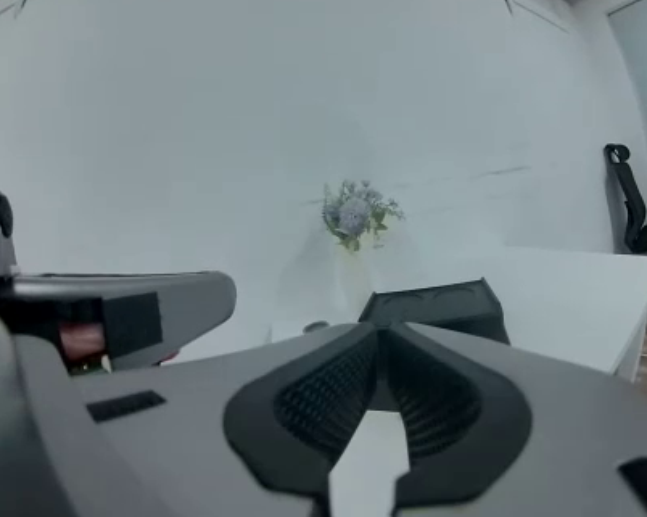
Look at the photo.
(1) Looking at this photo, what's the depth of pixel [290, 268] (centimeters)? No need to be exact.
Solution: 66 centimeters
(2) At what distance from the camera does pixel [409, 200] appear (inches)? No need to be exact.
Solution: 27 inches
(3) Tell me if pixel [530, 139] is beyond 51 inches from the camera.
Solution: no
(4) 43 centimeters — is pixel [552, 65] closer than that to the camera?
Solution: no
